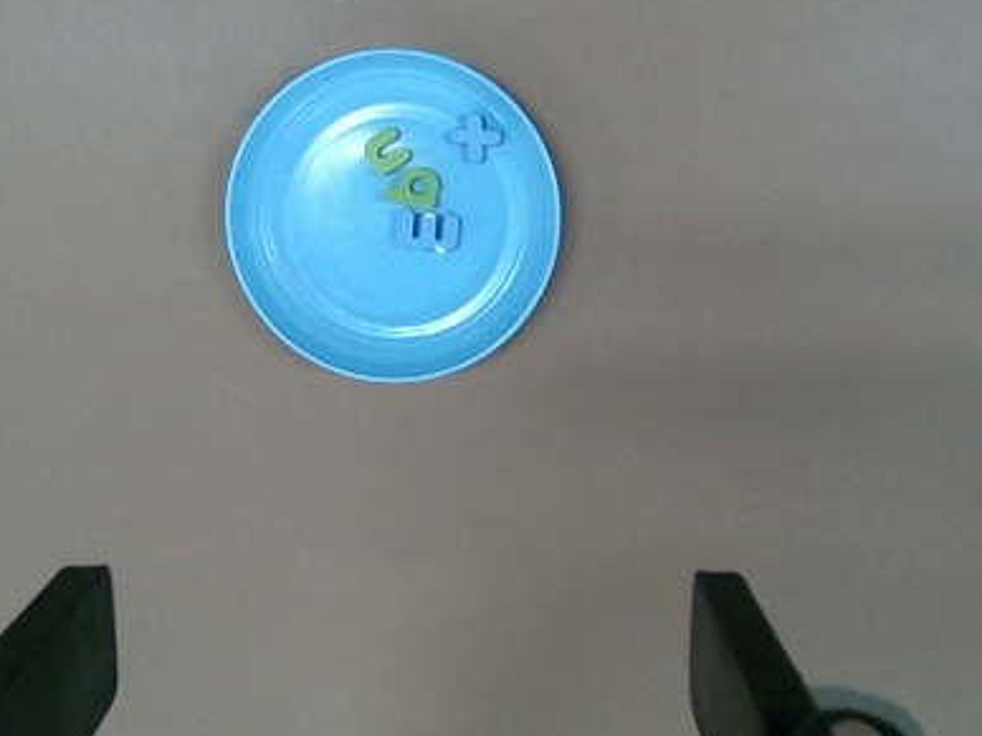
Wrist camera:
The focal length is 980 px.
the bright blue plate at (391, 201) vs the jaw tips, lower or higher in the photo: higher
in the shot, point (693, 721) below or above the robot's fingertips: below
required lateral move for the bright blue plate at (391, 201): left
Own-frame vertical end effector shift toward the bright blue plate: up
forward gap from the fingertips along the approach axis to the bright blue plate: 0.445 meters
